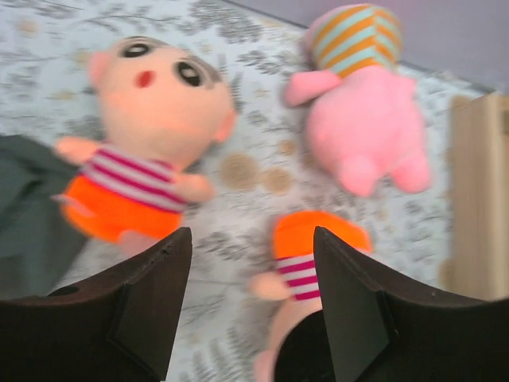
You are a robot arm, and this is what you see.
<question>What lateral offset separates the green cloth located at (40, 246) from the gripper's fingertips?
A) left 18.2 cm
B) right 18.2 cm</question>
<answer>A) left 18.2 cm</answer>
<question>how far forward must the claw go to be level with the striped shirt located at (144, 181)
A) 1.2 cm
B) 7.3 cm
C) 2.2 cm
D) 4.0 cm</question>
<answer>B) 7.3 cm</answer>
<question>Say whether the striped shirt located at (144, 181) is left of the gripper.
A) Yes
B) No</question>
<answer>A) Yes</answer>
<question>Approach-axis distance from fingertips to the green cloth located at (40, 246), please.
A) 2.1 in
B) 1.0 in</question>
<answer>A) 2.1 in</answer>
